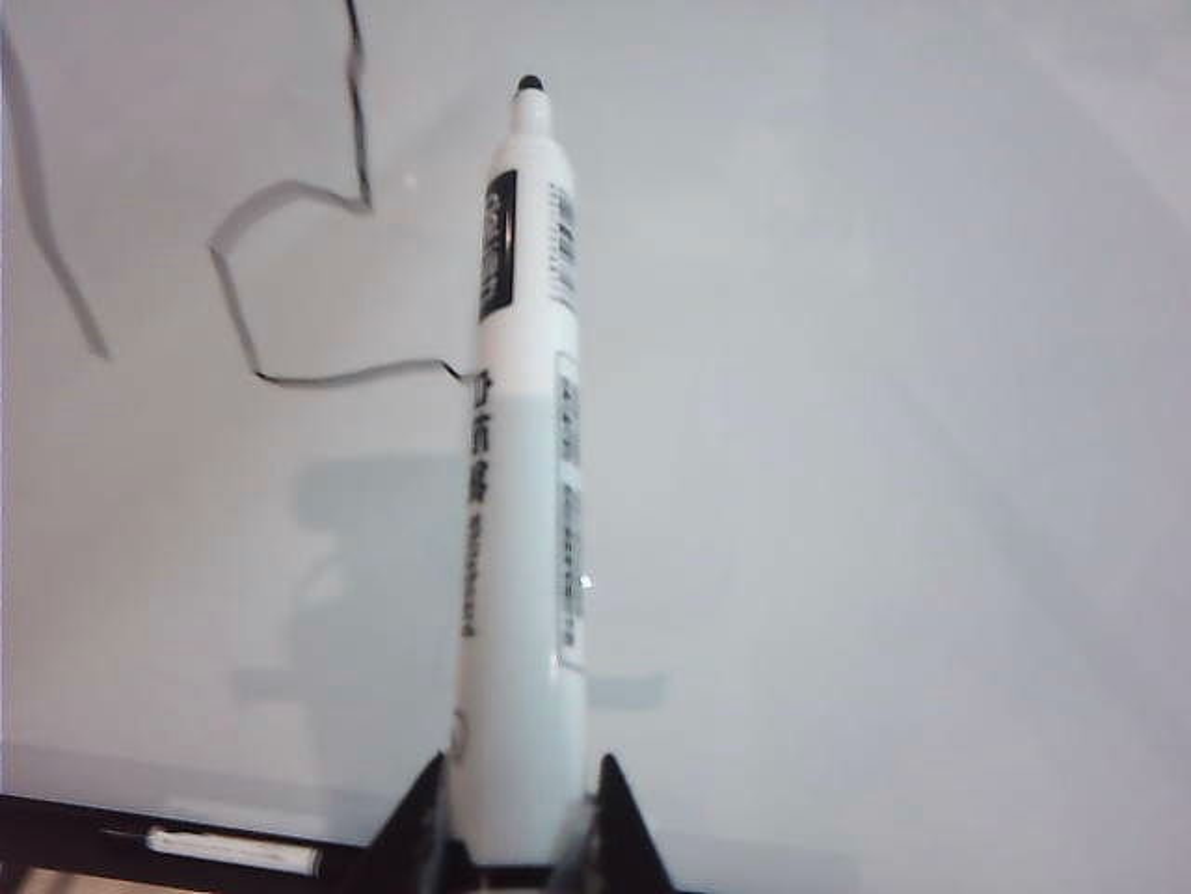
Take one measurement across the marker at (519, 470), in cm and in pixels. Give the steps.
Real size ≈ 1.5 cm
Edge pixels: (470, 470), (579, 472)
Apparent size = √((579 - 470)² + (472 - 470)²) = 109 px
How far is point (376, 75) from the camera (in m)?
0.60
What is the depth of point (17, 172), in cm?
57.7
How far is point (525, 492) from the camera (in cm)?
10.7
